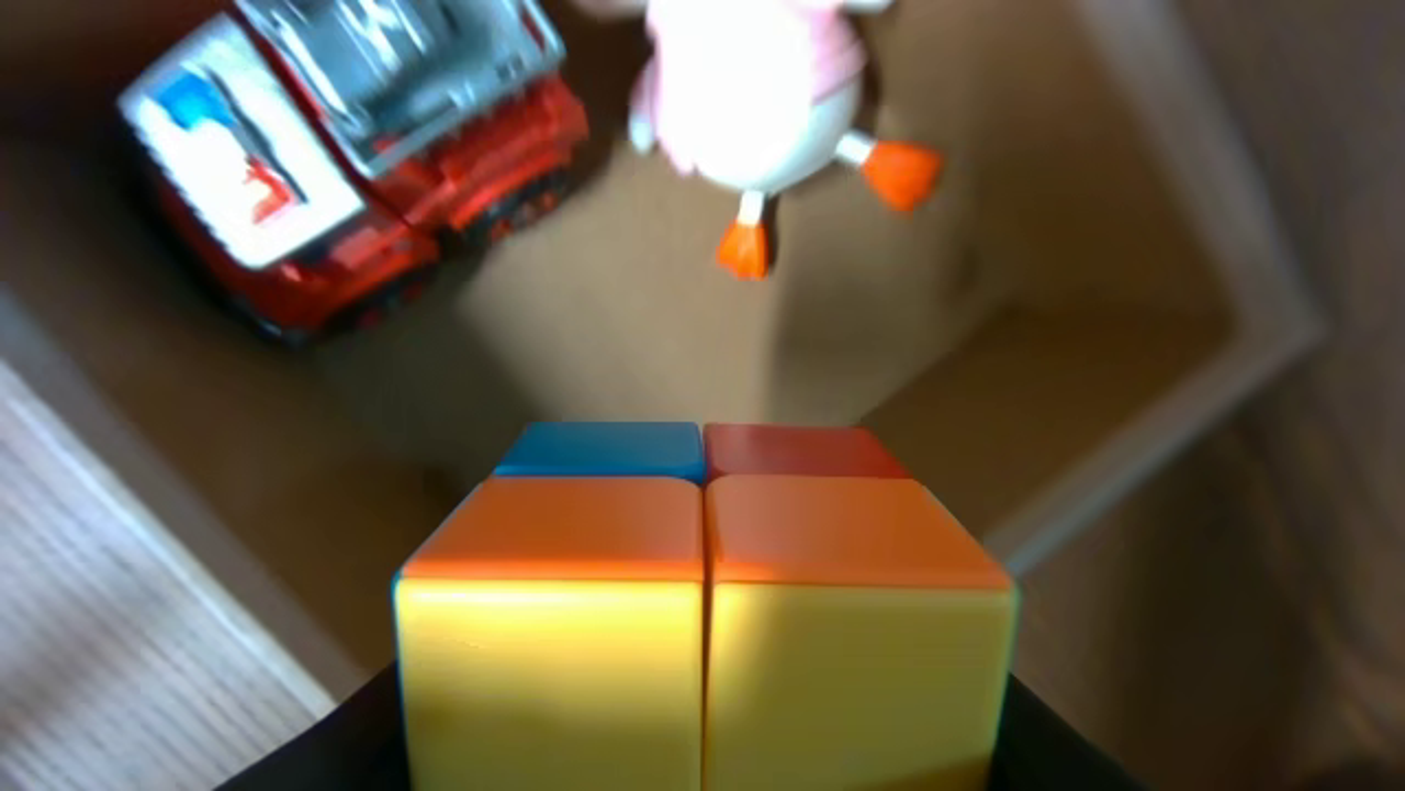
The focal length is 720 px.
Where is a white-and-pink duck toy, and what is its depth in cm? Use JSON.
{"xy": [749, 91], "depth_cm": 16.9}
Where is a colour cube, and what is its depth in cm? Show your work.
Location: (705, 614)
Endpoints: (396, 607), (1015, 607)
Size in the image = 1015 - 396 = 619 px
Actual size ≈ 5.0 cm
Distance = focal length · actual size / size in the image = 720 · 5.0 / 619 = 5.8 cm
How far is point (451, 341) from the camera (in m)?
0.21
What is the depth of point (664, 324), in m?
0.22
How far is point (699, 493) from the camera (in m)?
0.07
